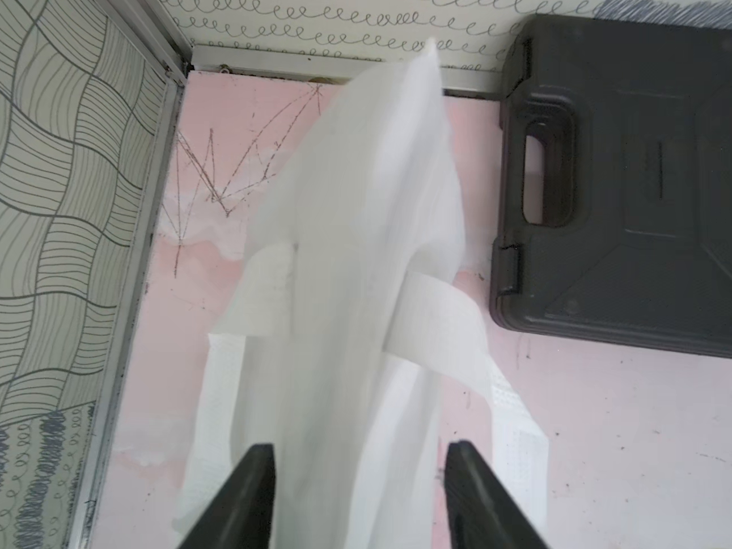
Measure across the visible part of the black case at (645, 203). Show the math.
Real span ≈ 22.8 cm
Edges: (638, 345), (656, 25)
Span in the image = sqrt((656 - 638)^2 + (345 - 25)^2) = 321 px
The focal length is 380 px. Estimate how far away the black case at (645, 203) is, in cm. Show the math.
Depth = focal length * real span / span in the image = 380 * 22.8 / 321 = 27.0 cm
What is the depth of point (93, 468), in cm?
35.0
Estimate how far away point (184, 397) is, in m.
0.320
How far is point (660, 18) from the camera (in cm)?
29.6
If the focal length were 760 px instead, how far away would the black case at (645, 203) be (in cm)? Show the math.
Depth = focal length * real span / span in the image = 760 * 22.8 / 321 = 54.0 cm
